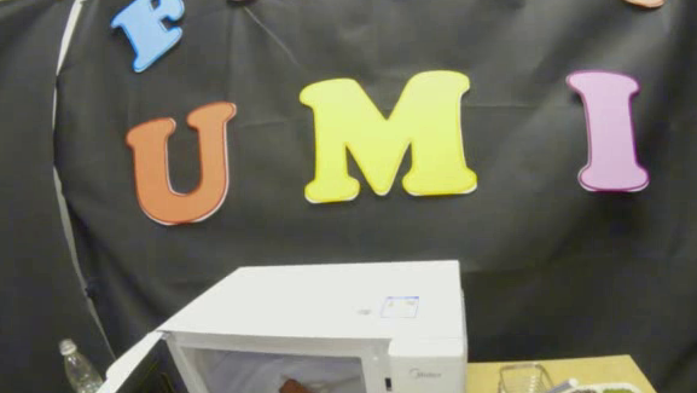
From the viewpoint of this photo, the white microwave @ x=340, y=329 is 0.428 m away.
The distance between the camera and the spot at pixel x=276, y=77 comes out to 0.852 m.
Between the spot at pixel x=158, y=250 and the spot at pixel x=488, y=364, the object deeper in the scene is the spot at pixel x=158, y=250.
